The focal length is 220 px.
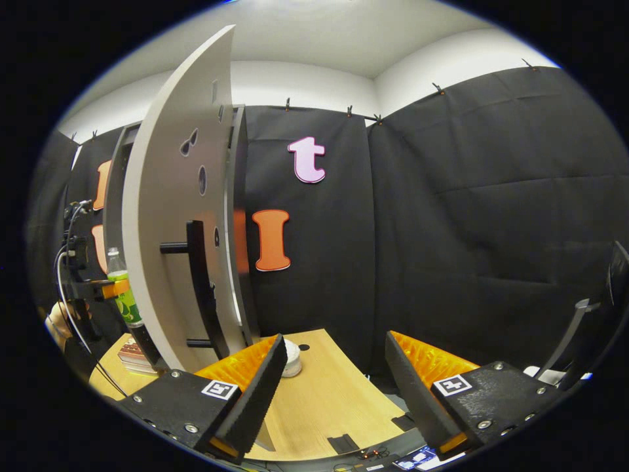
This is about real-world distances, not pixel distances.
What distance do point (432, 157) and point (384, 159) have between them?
384 mm

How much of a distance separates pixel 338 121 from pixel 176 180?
127.0 centimetres

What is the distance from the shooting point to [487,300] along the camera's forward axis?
1.779 feet

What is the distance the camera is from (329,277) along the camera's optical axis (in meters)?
1.123

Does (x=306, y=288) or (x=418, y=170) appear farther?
(x=306, y=288)

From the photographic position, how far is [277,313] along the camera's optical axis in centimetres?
105.4

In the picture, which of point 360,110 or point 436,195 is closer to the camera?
point 436,195

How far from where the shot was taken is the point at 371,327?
3.885 feet

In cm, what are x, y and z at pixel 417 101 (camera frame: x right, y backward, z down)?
(54.1, -82.6, -85.0)

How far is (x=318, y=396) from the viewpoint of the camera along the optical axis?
19.11 inches

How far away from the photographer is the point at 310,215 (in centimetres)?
109.8

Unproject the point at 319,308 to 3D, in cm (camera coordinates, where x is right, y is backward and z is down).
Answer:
(2.3, -110.8, 45.9)

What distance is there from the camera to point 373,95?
173.2 centimetres

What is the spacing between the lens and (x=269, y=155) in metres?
1.035

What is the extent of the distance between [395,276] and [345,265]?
0.946ft

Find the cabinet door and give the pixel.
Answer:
[173,216]

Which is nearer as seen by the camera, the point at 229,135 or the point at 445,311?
the point at 229,135

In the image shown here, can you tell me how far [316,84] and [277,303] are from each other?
215.7 centimetres
